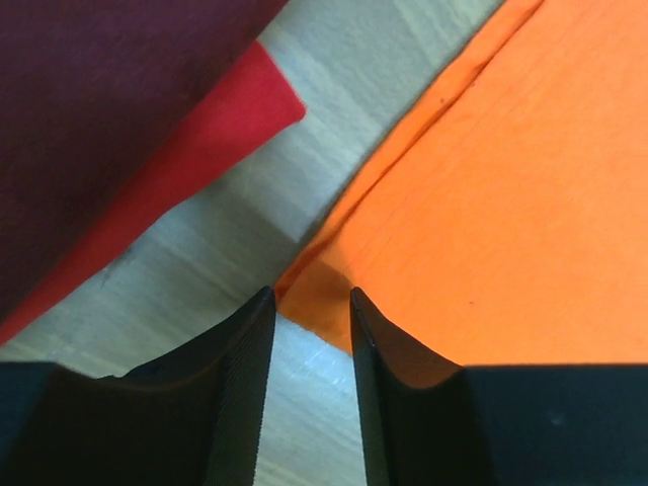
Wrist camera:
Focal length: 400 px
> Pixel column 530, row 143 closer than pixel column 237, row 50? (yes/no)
No.
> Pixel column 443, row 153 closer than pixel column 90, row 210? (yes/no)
No.
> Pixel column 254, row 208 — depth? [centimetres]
14.1 cm.
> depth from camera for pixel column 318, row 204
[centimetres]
14.6 cm.
